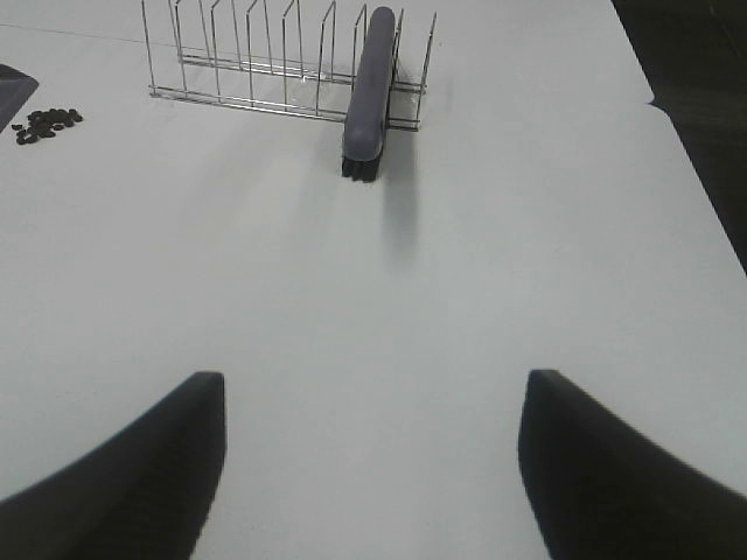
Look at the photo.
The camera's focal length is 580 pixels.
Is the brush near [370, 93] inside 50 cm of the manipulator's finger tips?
Yes.

